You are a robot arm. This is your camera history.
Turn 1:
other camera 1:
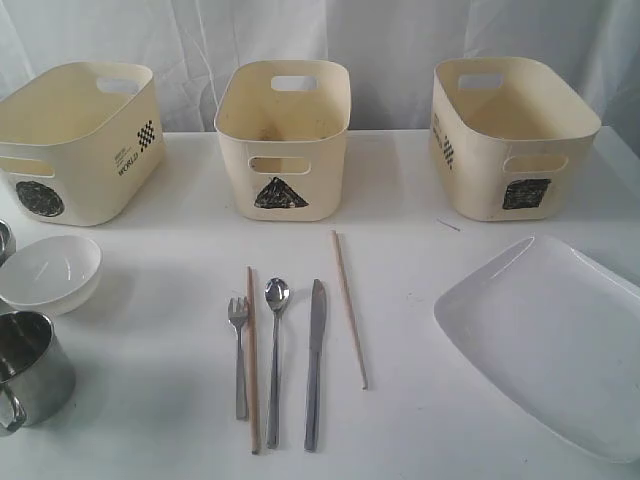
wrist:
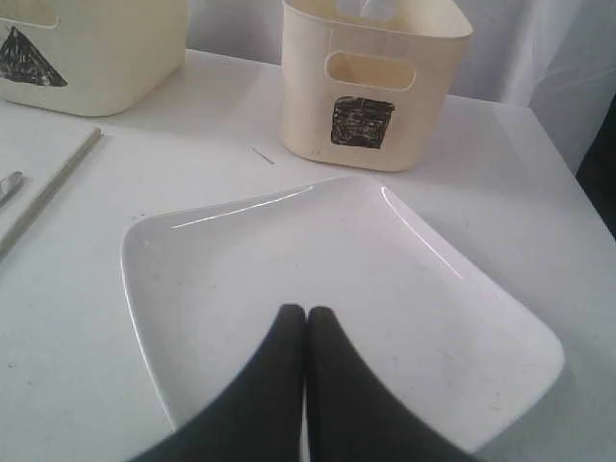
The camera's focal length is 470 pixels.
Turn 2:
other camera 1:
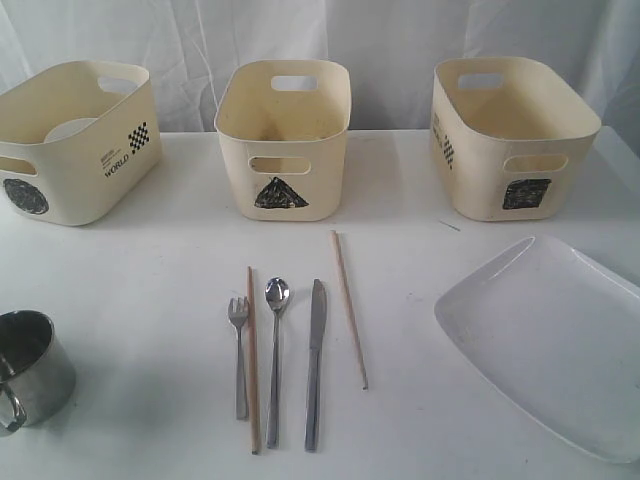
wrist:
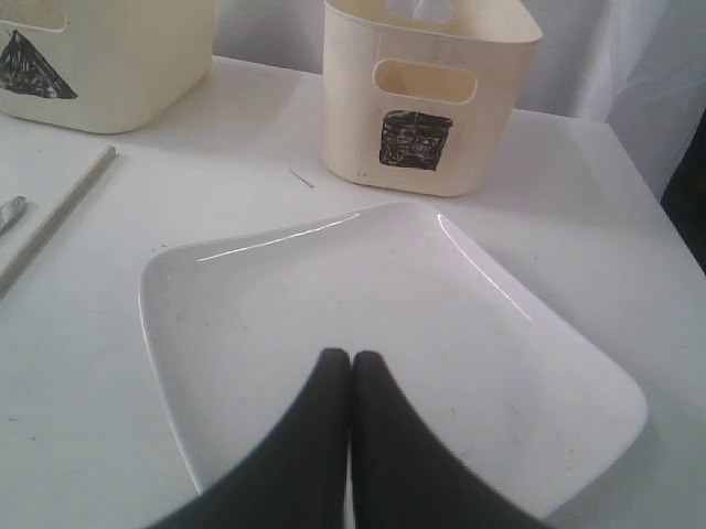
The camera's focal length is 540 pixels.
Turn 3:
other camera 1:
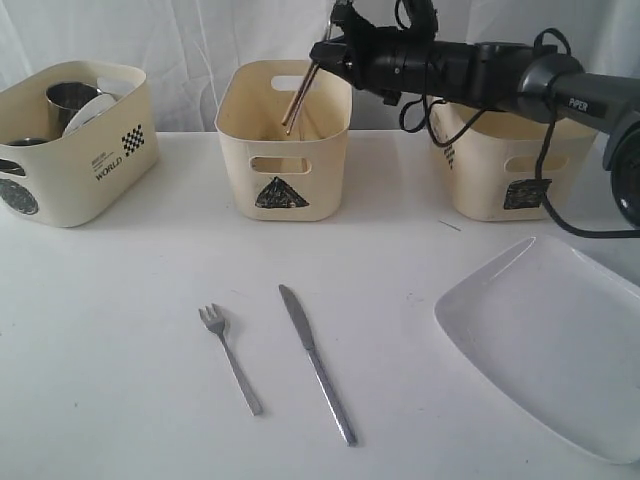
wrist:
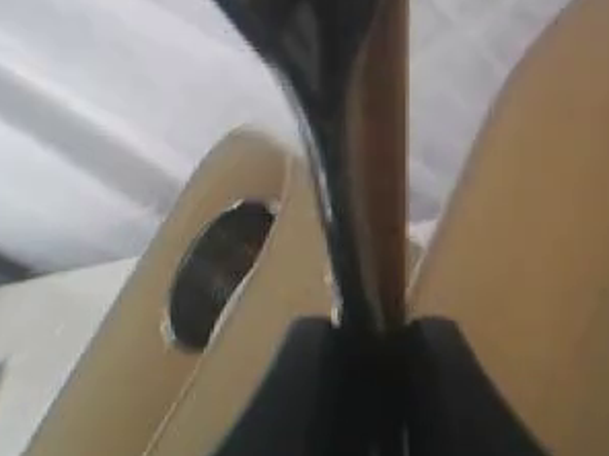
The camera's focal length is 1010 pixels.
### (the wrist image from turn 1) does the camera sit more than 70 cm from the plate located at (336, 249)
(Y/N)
N

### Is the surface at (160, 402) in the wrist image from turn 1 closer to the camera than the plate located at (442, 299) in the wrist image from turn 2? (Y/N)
Y

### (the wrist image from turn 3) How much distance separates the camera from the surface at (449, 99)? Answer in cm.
55.5 cm

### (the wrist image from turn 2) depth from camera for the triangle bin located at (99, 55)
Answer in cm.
43.8 cm

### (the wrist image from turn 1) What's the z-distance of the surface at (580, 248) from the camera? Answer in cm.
42.1 cm

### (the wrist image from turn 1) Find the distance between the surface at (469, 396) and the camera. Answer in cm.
29.0 cm

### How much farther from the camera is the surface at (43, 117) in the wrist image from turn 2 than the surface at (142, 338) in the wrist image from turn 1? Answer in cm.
18.8 cm

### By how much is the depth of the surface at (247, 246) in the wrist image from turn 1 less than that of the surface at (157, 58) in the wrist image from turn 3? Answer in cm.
31.8 cm

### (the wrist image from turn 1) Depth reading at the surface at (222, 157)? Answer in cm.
47.4 cm

